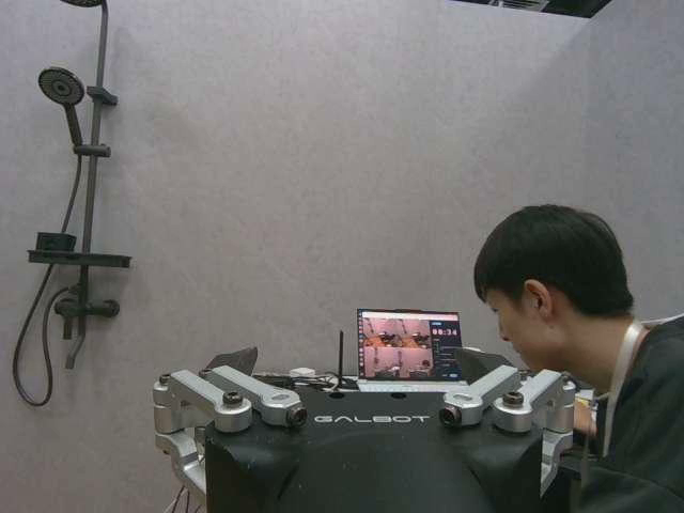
Range to point 581,66, in m? Round it. Its depth is about 1.6 metres.
Of point 80,166 and point 524,34, which sits deeper in the scene? Farther: point 524,34
How far does the camera sit from point 321,42, in m? Round it. 1.5 metres.
How far from the camera would you say point 177,161 is, in m? Round it. That's 1.5 metres.
